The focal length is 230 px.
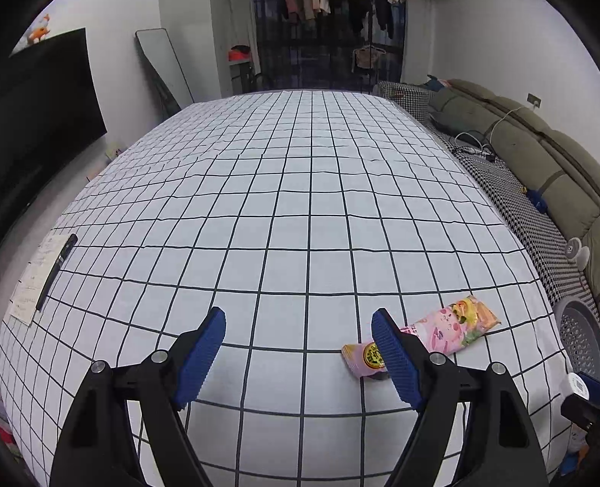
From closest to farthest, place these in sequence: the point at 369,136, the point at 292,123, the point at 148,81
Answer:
the point at 369,136
the point at 292,123
the point at 148,81

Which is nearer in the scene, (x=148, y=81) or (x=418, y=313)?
(x=418, y=313)

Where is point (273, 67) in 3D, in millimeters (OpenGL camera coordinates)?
(-400, 2660, -2776)

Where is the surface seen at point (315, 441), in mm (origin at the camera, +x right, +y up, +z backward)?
(10, -124, -106)

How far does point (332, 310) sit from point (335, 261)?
0.162 feet

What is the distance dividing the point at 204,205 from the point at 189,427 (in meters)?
0.24

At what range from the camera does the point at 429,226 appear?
23.5cm

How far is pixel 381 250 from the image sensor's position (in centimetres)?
21.3

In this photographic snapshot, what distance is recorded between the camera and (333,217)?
24.7 cm

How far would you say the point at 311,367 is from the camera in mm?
143

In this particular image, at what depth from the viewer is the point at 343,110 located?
0.56 m

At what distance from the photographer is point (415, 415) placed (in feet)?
0.36

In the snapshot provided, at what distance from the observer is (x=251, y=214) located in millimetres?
255

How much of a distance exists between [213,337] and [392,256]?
0.17 meters

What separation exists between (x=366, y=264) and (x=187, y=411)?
189mm

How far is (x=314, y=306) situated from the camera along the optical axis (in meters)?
0.18

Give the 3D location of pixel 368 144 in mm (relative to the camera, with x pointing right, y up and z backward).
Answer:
(123, 178, -382)

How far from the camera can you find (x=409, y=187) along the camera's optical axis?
0.29m

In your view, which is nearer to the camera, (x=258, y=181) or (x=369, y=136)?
(x=258, y=181)

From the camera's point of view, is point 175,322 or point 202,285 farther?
point 202,285

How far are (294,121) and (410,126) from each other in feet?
0.96

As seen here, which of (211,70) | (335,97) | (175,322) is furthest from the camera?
(211,70)

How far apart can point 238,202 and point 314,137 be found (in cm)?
22.5
